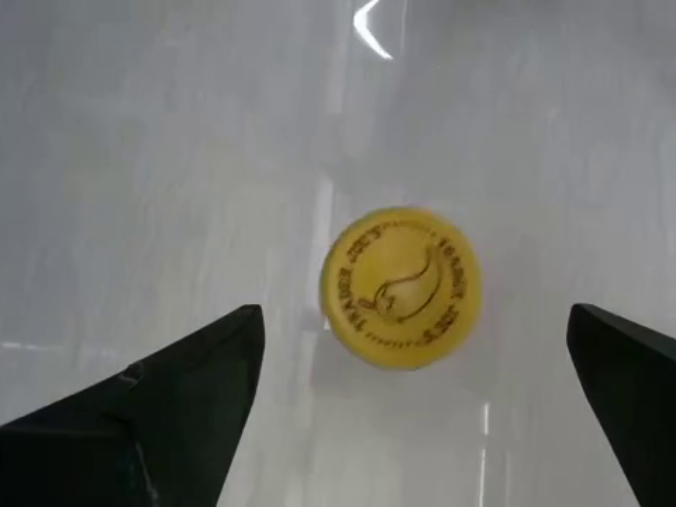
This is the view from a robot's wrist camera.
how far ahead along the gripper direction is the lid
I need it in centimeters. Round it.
2 cm
